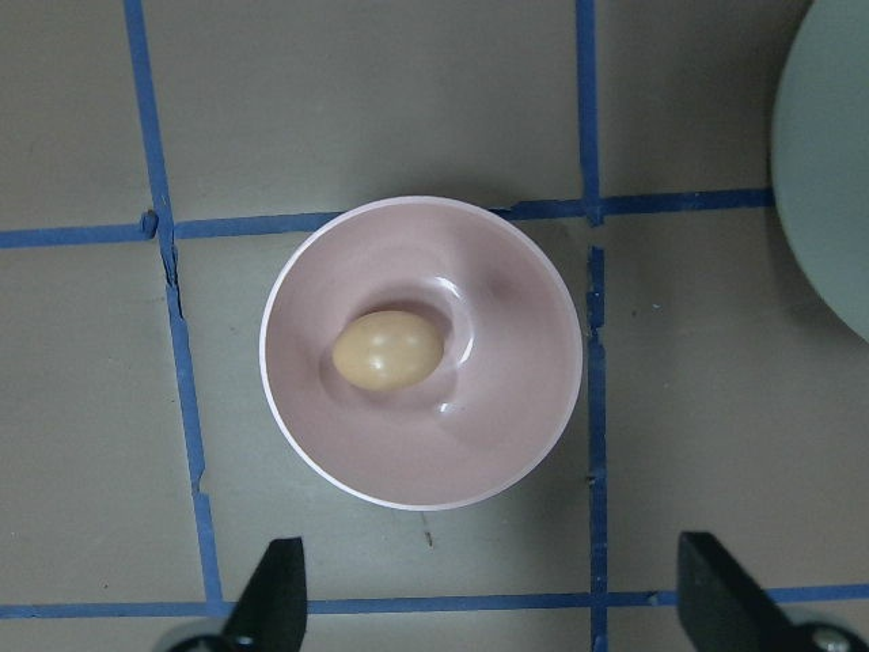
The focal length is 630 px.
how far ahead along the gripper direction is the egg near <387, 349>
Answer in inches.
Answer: That'd be 6.4 in.
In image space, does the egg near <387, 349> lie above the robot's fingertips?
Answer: Yes.
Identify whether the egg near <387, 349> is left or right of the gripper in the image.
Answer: Hmm, left.
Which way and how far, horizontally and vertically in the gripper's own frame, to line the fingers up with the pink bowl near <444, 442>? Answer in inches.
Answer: It's 0.4 in left and 0.8 in down in the gripper's frame.
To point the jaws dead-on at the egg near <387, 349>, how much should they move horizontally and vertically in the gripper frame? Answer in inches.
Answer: The alignment correction needed for the egg near <387, 349> in gripper coordinates is 1.5 in left and 1.2 in up.
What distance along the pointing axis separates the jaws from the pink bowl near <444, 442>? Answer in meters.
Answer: Around 0.172 m forward.
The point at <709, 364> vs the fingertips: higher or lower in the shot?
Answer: The point at <709, 364> is higher in the shot.
